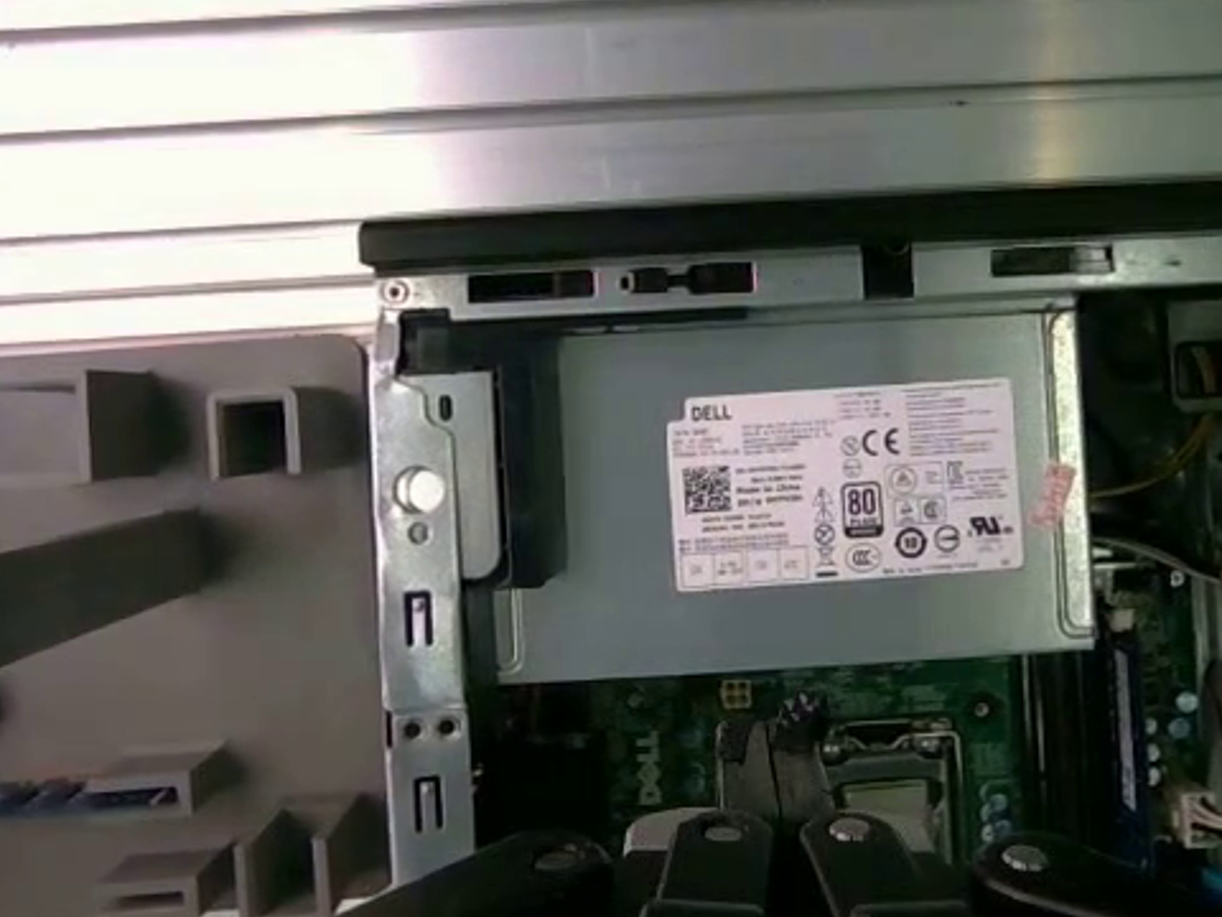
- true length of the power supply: 114mm
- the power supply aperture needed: 76mm
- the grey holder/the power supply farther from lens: the grey holder
